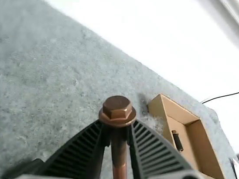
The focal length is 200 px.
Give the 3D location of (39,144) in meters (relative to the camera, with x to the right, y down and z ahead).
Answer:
(-0.087, 0.060, 0.215)

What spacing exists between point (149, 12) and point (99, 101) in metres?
0.261

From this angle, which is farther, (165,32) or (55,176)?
(165,32)

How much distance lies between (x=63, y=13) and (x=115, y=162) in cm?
39.4

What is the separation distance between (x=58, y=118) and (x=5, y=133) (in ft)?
0.216

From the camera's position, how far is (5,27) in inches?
11.64

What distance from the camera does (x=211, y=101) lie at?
2.447 ft

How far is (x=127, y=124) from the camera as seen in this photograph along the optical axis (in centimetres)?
11.1

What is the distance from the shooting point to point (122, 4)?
0.440 metres

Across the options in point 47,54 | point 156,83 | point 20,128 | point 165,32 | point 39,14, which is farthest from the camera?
point 156,83

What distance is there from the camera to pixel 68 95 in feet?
0.961

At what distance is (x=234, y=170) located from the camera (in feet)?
1.846

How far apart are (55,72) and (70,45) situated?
98 mm

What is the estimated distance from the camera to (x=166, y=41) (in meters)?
0.528

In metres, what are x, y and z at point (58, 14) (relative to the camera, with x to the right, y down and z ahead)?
(-0.132, -0.163, 0.430)

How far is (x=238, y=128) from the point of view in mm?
914

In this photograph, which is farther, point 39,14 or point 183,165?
point 39,14
